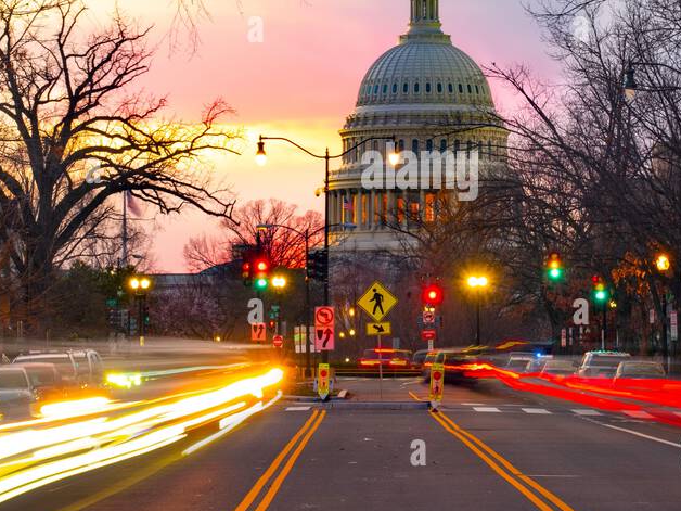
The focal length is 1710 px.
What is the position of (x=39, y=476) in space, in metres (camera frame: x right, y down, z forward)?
(-4.00, 2.95, 23.02)

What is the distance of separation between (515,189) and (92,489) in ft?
130

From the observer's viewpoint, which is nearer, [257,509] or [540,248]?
[257,509]

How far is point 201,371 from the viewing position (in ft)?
230

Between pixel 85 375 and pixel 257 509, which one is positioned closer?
pixel 257 509

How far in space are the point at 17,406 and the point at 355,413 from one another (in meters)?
9.86

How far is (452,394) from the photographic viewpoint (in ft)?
199

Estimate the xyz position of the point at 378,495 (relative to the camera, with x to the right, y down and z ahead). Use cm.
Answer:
(46, 286, 2043)

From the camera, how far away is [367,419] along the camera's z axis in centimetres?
3956

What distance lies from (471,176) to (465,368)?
8.64 m

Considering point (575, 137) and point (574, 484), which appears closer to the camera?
point (574, 484)

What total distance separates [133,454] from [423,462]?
5615 millimetres

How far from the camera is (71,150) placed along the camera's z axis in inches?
2323

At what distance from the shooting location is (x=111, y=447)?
28.5 metres

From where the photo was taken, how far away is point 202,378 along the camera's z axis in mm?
64222

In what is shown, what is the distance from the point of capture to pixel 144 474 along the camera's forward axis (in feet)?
80.7

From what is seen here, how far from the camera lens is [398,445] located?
1177 inches

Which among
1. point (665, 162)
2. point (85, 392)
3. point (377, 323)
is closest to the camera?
point (85, 392)

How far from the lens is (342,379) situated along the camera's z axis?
7820cm

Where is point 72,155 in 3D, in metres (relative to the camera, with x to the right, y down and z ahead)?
(-8.99, -3.35, 57.68)

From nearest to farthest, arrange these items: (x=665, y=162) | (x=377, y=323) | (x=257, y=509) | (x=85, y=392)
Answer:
(x=257, y=509) < (x=85, y=392) < (x=377, y=323) < (x=665, y=162)

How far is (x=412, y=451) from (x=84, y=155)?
103 ft

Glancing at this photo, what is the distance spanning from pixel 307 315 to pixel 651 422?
107ft
